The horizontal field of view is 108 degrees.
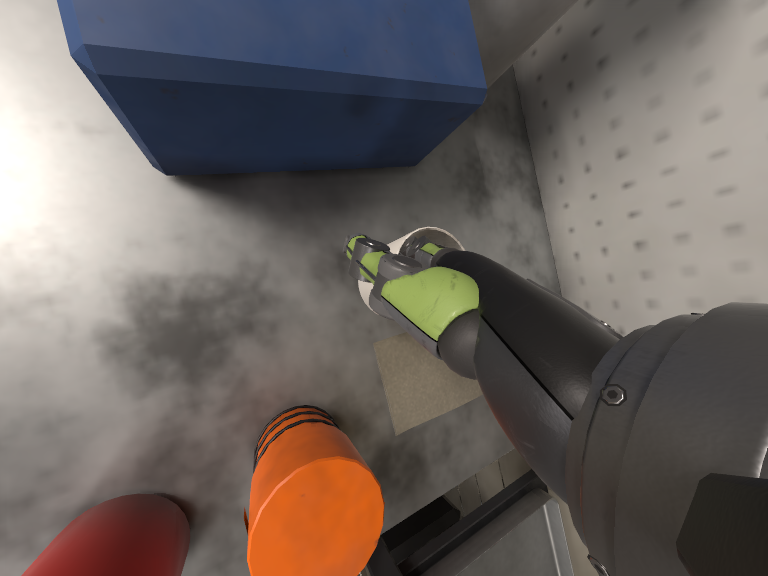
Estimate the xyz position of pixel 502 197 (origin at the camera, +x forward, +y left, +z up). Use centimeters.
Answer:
(41.4, -17.5, 13.4)

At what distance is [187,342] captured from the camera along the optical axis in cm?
24.5

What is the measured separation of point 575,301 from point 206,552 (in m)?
0.529

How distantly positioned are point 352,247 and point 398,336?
0.194 meters

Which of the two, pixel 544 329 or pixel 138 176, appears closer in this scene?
pixel 544 329

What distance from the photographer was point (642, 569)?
3.8 centimetres

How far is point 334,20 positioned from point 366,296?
0.195m

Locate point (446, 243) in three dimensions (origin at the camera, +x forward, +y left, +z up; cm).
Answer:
(22.9, -5.1, 3.6)

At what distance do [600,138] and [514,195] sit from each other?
0.379 feet

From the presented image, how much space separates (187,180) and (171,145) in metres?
0.057

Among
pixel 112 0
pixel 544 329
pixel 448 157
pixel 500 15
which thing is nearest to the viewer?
pixel 544 329

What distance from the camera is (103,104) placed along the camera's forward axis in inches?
9.16

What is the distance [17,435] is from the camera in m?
0.200

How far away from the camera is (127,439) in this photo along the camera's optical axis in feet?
0.735

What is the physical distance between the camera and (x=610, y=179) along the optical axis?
360 mm

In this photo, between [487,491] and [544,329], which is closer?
[544,329]

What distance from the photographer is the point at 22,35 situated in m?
0.216

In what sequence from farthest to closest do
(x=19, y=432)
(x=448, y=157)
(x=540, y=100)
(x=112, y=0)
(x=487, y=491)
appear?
(x=487, y=491), (x=540, y=100), (x=448, y=157), (x=19, y=432), (x=112, y=0)

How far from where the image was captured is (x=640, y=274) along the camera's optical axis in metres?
0.353

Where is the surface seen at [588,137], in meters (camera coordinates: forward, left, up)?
(0.372, -0.272, 0.200)

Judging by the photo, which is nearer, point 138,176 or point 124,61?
point 124,61

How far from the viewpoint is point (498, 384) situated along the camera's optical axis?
0.069m

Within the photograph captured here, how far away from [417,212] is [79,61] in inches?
11.32
